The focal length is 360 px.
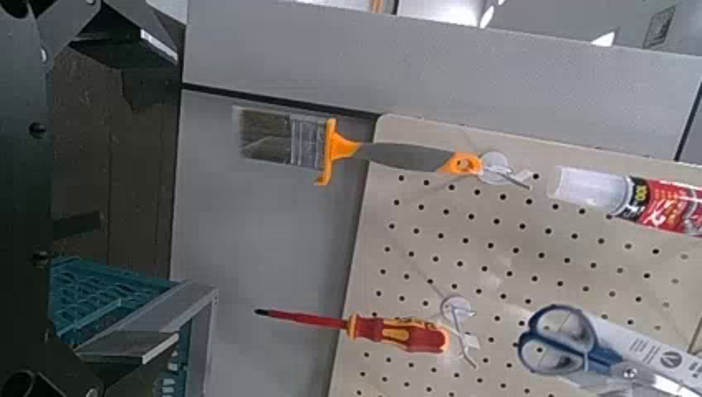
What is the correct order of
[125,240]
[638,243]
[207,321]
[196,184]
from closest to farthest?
[207,321] → [638,243] → [125,240] → [196,184]

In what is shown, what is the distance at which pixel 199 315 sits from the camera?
0.329 m

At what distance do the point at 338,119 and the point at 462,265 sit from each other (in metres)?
0.231

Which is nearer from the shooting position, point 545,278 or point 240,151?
point 240,151

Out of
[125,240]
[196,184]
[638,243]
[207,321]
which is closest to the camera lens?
[207,321]

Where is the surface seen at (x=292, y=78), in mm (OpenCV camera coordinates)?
(-75, -154, 443)

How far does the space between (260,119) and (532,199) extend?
0.994 feet

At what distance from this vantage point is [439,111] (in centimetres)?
42.6

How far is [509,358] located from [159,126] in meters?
0.519

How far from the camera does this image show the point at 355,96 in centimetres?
43.7

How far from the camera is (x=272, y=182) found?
0.467m

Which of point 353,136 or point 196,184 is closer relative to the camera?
point 353,136

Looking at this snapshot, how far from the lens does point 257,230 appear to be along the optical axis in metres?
0.482

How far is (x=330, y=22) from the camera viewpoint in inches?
16.66

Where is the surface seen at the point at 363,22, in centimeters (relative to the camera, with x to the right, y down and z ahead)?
(1.2, -21.1, 41.8)

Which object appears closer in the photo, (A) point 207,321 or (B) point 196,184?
(A) point 207,321

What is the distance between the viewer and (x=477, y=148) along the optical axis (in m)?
0.401

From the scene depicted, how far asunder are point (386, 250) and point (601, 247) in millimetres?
241

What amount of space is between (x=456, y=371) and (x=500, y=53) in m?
0.386

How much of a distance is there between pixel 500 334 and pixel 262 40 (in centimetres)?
46.3

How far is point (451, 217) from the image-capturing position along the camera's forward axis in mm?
415

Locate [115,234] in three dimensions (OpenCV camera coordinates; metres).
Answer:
(-0.275, 0.036, 0.411)

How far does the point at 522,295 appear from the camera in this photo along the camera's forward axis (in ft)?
1.379
